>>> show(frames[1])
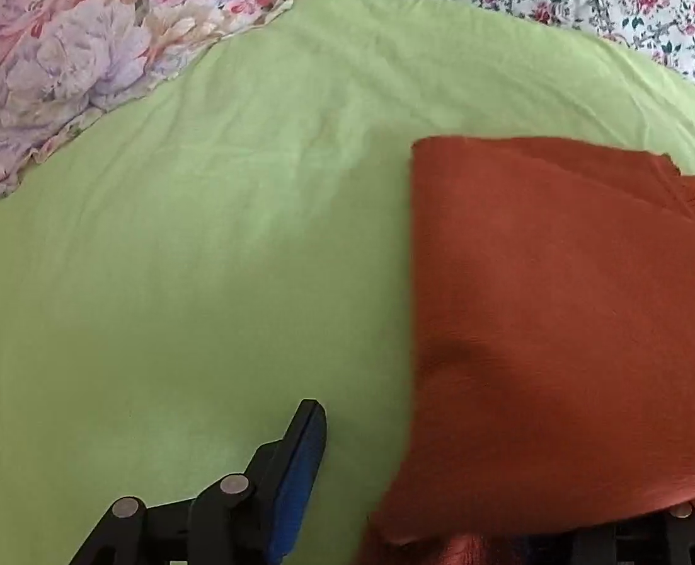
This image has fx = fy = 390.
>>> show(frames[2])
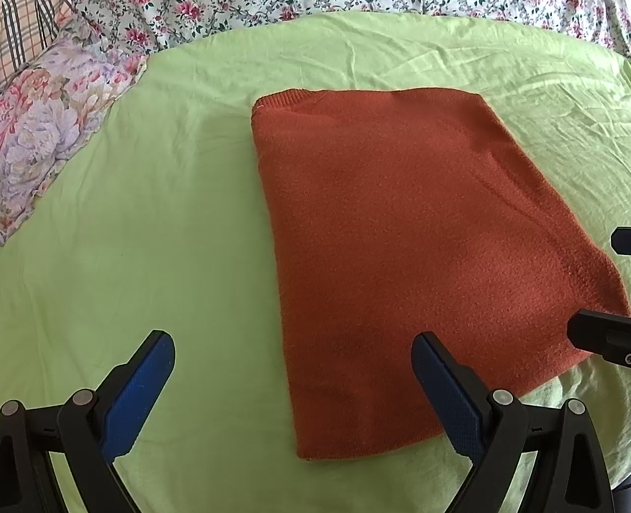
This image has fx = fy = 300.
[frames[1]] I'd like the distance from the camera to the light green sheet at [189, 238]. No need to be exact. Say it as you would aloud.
nineteen centimetres

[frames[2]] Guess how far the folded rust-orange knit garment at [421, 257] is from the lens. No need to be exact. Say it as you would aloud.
seventeen centimetres

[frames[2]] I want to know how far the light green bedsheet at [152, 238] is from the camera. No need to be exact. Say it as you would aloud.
twenty-five centimetres

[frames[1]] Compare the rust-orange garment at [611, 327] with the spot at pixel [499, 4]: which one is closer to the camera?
the rust-orange garment at [611, 327]

